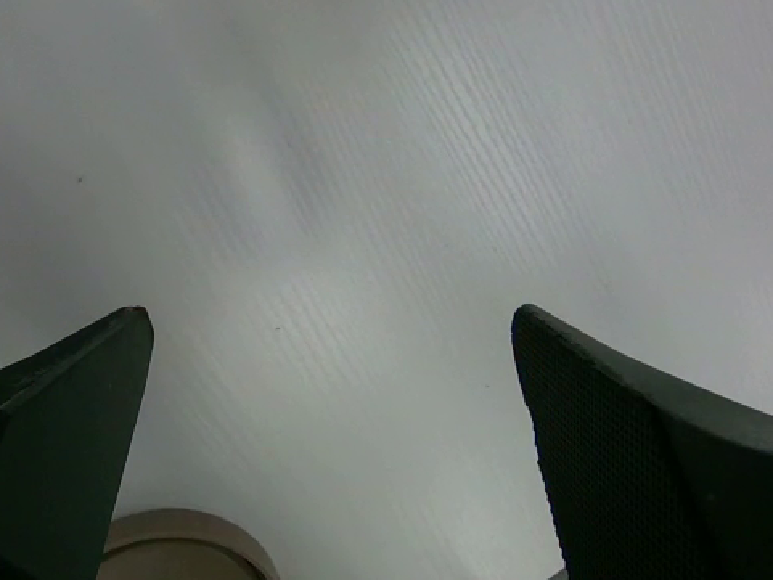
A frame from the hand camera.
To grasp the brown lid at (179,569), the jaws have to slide left.
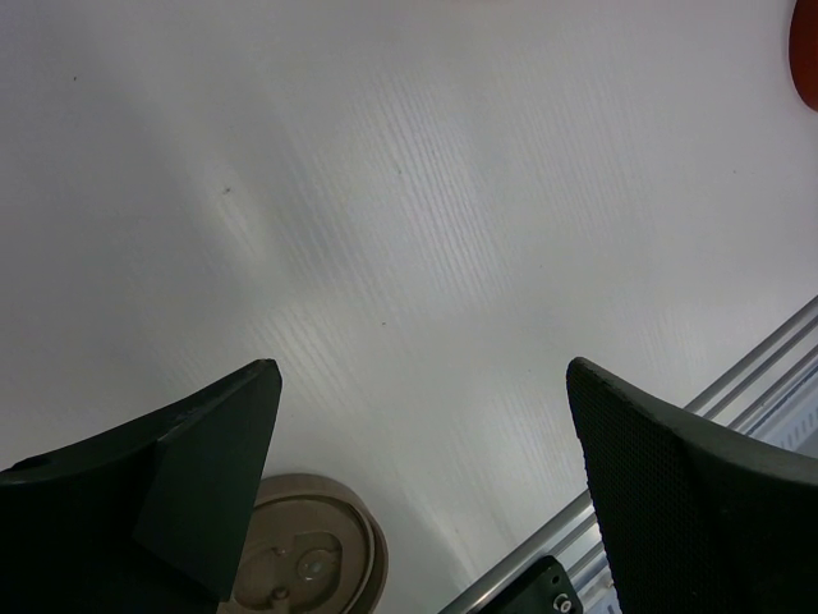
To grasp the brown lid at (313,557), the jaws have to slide left.
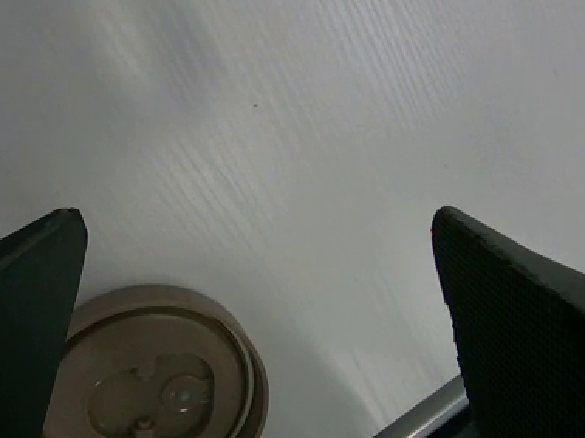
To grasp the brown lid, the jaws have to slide left.
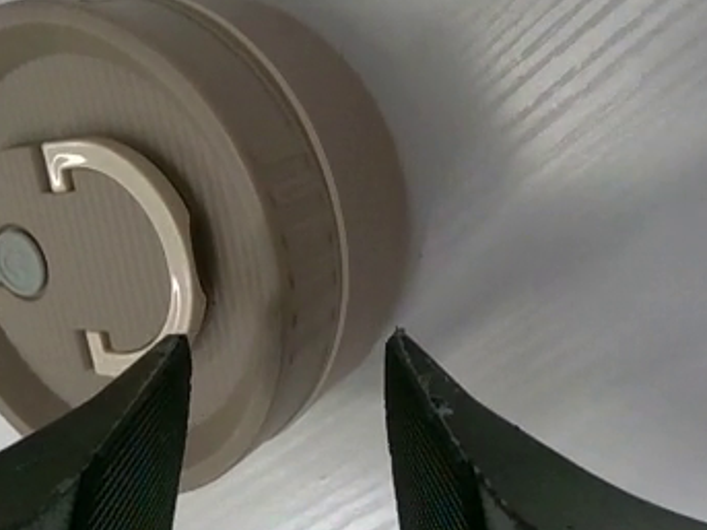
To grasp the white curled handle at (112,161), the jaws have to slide left.
